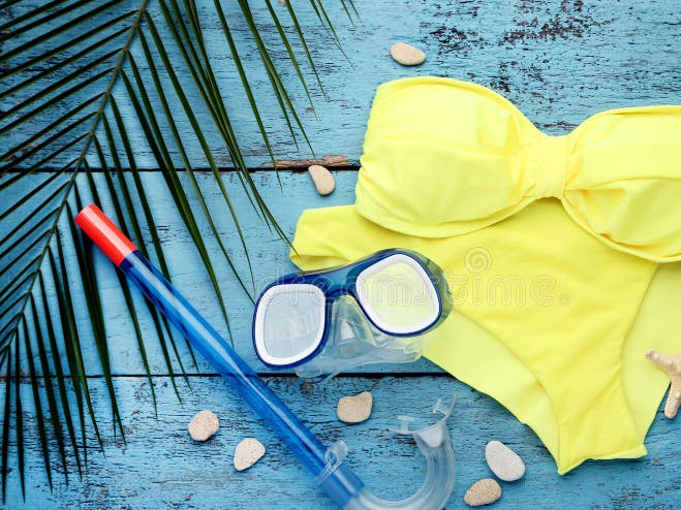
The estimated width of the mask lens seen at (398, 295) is 2.7 inches.
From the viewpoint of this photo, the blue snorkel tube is 29.8 inches away.
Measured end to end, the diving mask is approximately 6.3 inches.
